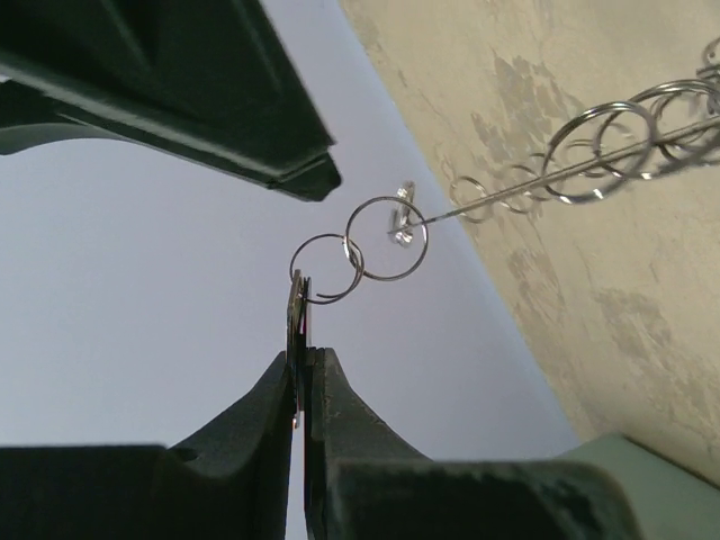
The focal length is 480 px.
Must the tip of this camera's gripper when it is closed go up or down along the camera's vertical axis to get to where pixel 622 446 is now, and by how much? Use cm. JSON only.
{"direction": "down", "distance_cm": 16.4}

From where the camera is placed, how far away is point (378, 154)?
71.7cm

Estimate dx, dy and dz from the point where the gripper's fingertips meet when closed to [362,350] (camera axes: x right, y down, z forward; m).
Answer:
(0.019, 0.091, 0.553)

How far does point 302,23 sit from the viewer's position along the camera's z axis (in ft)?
2.339

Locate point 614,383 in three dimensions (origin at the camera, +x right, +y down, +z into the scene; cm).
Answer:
(26.6, 11.8, 51.5)

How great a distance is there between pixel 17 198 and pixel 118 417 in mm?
329

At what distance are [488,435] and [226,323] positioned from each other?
0.416 m

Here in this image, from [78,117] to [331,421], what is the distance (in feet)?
0.379

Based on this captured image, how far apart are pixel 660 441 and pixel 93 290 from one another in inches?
27.36

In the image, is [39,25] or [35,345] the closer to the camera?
[39,25]

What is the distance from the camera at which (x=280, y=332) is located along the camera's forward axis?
26.92 inches

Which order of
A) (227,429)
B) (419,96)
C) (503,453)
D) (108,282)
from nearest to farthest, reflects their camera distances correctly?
1. (227,429)
2. (419,96)
3. (108,282)
4. (503,453)

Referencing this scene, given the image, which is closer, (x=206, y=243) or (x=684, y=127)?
(x=684, y=127)

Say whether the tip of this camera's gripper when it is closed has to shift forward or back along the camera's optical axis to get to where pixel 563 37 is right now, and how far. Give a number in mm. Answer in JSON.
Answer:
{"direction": "forward", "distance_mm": 194}

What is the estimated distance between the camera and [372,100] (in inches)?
28.34

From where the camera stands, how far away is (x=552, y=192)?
425 mm

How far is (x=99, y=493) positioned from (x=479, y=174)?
56.2 cm

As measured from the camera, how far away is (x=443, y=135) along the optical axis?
0.591 m

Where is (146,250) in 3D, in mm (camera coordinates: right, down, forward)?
(-298, -27, 657)

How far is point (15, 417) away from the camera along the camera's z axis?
61.7cm

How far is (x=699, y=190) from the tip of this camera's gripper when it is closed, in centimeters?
28.3

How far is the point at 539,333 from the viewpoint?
63.0cm

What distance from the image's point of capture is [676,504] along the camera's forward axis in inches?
16.73

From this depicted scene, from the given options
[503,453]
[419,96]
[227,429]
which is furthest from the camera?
[503,453]

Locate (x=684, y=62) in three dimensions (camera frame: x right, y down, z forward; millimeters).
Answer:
(177, -113, 272)

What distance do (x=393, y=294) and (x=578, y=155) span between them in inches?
14.45

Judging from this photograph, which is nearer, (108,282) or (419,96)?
(419,96)
